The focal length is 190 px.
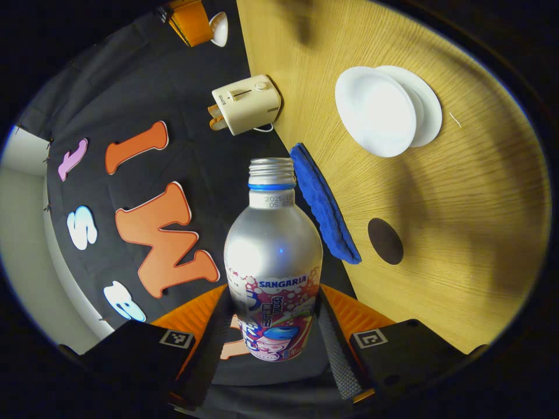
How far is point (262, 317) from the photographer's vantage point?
0.096m

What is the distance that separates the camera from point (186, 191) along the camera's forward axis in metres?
0.537

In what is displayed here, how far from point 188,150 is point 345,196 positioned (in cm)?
52.5

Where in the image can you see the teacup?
[375,110]

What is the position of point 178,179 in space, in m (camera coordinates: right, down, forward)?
(-0.329, -0.114, 0.539)

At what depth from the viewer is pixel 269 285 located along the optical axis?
0.090m

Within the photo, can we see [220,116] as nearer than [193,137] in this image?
Yes

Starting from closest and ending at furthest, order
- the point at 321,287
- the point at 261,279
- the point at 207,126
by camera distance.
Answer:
the point at 261,279
the point at 321,287
the point at 207,126

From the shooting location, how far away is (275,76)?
13.90 inches

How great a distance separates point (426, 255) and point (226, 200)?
0.520 m

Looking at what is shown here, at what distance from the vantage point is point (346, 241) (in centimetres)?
39.3

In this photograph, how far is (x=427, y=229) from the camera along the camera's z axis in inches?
6.32

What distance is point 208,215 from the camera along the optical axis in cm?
53.2

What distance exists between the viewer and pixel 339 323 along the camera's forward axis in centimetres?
8.1

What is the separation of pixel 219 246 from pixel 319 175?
0.357 m

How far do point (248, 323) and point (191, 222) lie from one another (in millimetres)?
490

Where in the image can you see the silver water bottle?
(272, 261)

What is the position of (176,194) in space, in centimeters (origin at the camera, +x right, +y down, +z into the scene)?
(-32.8, -5.8, 52.6)

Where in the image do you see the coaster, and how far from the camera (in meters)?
[385,240], 0.260 meters

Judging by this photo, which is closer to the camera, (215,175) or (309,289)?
(309,289)
